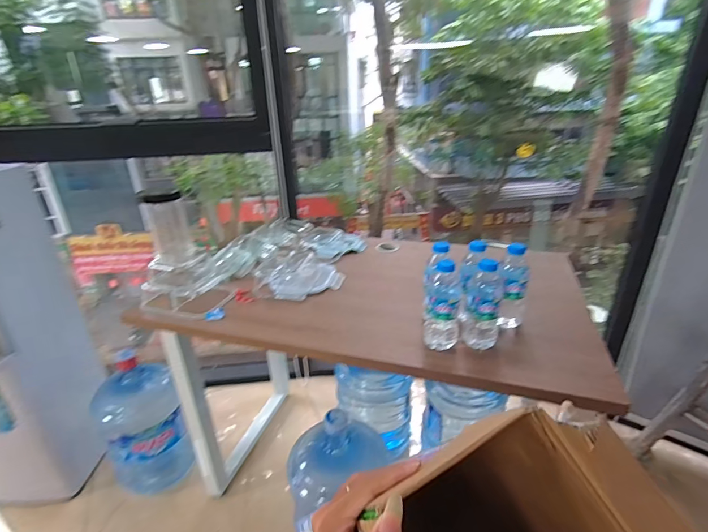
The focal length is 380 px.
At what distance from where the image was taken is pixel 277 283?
907 mm

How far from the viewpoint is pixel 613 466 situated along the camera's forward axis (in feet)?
1.11

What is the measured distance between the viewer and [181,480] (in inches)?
51.43

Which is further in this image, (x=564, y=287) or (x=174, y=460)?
(x=174, y=460)

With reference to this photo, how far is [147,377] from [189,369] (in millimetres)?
275

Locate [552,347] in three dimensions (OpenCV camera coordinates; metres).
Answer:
(0.360, 0.148, 0.695)

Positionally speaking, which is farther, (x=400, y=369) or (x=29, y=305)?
(x=29, y=305)

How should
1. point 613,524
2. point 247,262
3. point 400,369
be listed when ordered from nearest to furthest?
point 613,524 < point 400,369 < point 247,262

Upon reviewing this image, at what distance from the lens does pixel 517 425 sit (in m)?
0.36

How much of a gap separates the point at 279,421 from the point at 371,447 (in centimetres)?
58.4

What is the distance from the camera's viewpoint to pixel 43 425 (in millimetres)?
1293

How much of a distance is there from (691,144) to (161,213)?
130.1cm

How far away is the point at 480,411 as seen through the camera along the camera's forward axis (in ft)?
3.60

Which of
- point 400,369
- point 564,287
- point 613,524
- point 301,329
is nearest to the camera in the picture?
point 613,524

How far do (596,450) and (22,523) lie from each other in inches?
64.28

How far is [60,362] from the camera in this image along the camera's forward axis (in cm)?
142.8

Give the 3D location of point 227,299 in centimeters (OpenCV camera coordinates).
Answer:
(-29.5, 7.8, 89.4)

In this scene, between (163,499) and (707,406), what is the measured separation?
1.67 meters

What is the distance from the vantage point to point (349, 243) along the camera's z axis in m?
1.13

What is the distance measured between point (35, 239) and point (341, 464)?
1213mm

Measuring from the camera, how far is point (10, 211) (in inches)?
41.90

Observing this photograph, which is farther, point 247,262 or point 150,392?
point 150,392

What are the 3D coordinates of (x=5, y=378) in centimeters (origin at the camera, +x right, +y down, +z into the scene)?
(-95.3, 30.7, 104.9)
